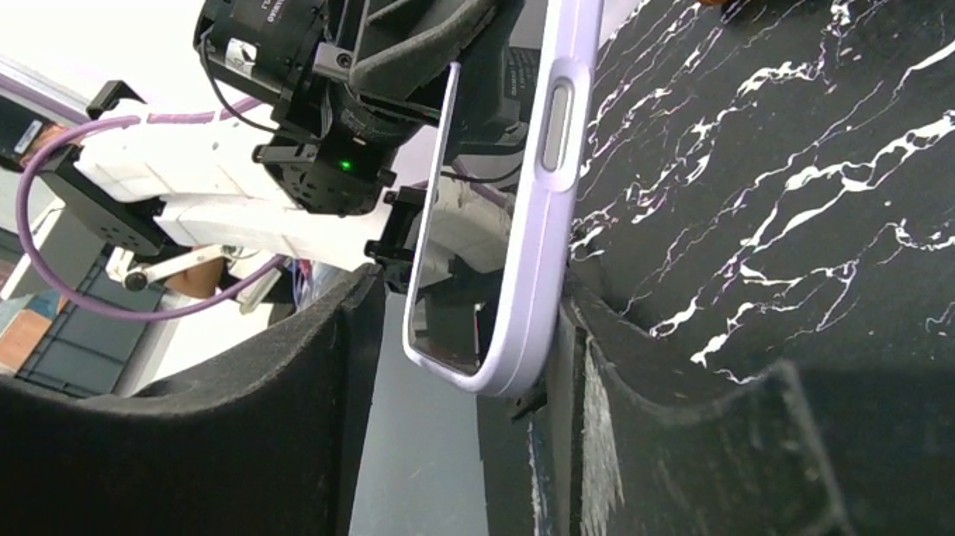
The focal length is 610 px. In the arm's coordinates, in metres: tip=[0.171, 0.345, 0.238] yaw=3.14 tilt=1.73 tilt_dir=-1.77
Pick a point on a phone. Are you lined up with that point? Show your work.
Phone: at (492, 230)
Going straight down, the gripper lands at: (459, 276)
Gap right in the picture ≈ 0.021 m
Gap up in the picture ≈ -0.008 m (measured in the arm's xy plane; from this camera angle, the point appears above the landing spot)
Picture right, in the arm's axes = (cos(yaw), sin(yaw)) = (cos(3.14), sin(3.14)) = (-1.000, 0.002)
Picture up, in the arm's axes = (-sin(yaw), cos(yaw)) = (-0.002, -1.000)
Move = gap right × picture right + gap up × picture up = 0.021 × (-1.000, 0.002) + (-0.008) × (-0.002, -1.000) = (-0.021, 0.008) m
Goal = tip + move = (0.171, 0.345) + (-0.021, 0.008) = (0.150, 0.353) m
Length of the move = √((-0.021)² + 0.008²) = 0.022 m
Lined up (within 0.02 m)? 0.022 ≥ 0.02, so no
